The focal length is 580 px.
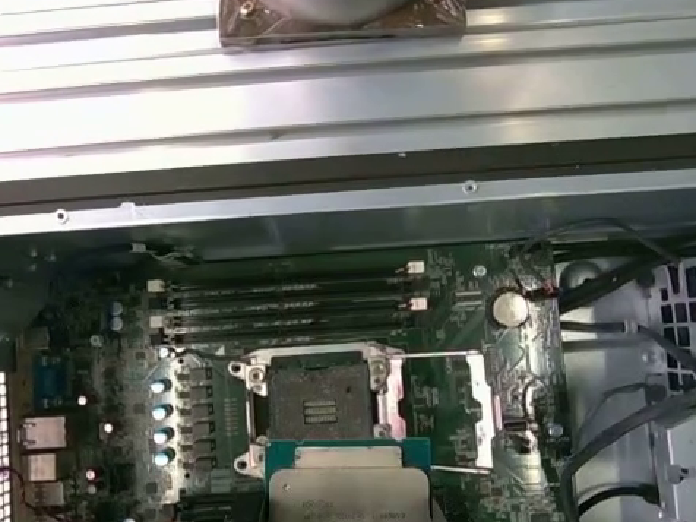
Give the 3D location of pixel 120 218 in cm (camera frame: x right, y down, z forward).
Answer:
(-7.7, -1.4, 19.2)

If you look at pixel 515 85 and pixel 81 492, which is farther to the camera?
pixel 515 85

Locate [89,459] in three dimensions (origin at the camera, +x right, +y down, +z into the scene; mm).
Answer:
(-149, 115, 320)

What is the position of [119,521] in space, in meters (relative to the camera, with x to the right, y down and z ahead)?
(-0.131, 0.149, 0.315)

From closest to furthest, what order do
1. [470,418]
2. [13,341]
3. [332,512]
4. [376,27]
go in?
[332,512], [13,341], [470,418], [376,27]

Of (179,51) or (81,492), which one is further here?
(179,51)

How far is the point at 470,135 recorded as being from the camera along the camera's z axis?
381 millimetres

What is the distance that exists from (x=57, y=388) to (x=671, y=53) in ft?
1.42

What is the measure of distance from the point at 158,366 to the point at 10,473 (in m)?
0.09

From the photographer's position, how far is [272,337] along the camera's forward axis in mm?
334

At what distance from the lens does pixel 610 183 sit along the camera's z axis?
20.0 centimetres

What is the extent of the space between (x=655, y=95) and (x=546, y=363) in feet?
0.62

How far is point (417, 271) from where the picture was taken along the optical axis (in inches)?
12.89

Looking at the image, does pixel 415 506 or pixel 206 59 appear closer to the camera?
pixel 415 506

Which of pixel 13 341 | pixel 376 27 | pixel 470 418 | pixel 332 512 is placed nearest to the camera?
pixel 332 512

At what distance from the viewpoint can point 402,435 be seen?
325 millimetres

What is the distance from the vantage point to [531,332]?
1.121 feet

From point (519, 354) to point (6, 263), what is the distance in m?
0.27

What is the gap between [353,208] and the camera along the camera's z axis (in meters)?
0.20

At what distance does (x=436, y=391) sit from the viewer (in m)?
0.34

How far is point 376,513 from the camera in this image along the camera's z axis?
0.493 ft

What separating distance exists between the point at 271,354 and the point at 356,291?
0.201ft

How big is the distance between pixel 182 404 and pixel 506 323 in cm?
19.2
